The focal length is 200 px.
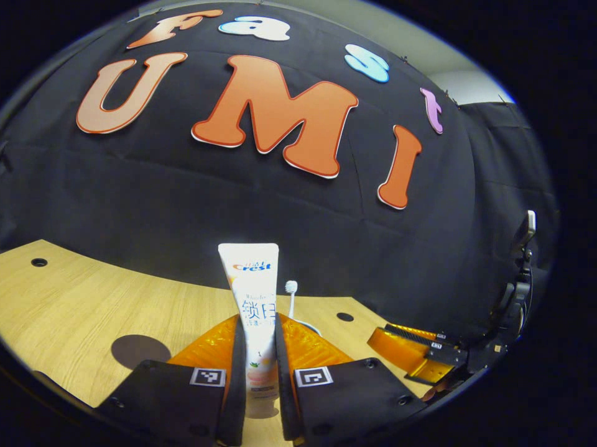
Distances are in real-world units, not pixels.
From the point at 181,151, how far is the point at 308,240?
40.2cm

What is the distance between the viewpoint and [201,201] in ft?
1.33

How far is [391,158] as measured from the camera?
579 millimetres

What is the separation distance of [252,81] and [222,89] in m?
0.08

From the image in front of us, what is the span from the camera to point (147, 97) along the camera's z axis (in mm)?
277

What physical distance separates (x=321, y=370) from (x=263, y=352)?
0.175 ft

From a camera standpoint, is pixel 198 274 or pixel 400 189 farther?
pixel 400 189

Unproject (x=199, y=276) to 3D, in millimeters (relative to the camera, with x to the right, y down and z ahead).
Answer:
(-249, 157, 449)

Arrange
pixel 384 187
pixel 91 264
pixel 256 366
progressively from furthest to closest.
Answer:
pixel 384 187, pixel 91 264, pixel 256 366

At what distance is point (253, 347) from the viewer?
10.3 centimetres

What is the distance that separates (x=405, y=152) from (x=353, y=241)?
1.358 feet

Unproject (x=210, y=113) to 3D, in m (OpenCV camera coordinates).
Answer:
(-0.186, -0.292, 0.359)

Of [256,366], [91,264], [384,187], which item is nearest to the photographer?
[256,366]

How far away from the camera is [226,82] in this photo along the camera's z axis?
1.147 ft

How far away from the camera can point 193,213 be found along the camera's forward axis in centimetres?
40.3

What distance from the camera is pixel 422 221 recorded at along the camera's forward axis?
27.77 inches

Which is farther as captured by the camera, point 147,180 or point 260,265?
point 147,180

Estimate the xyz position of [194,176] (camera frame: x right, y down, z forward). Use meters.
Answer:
(-0.224, -0.123, 0.385)

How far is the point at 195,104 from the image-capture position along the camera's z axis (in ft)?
1.11

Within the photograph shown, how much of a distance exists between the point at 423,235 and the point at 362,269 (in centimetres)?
34.8

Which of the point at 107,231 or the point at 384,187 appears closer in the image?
the point at 107,231

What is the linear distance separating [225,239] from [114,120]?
46.1 centimetres

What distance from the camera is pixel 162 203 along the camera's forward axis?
1.209 ft
